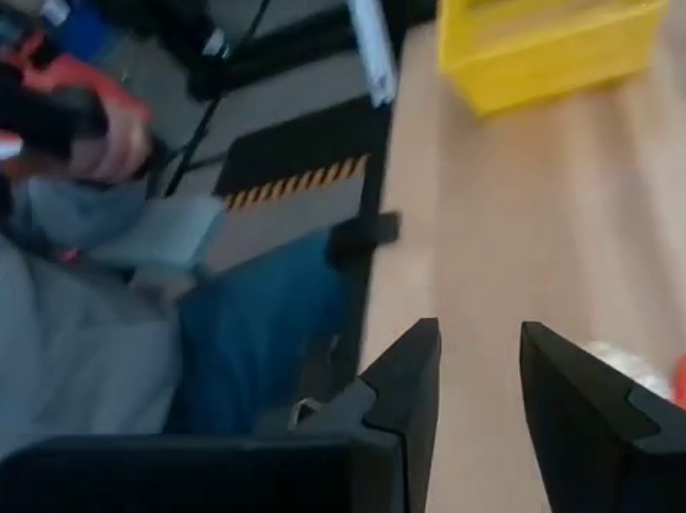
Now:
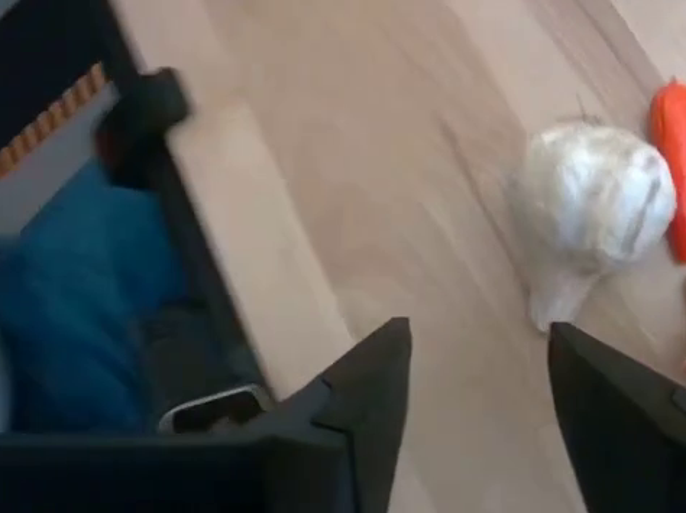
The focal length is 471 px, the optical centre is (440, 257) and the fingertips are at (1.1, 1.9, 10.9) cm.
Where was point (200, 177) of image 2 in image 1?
[380, 280]
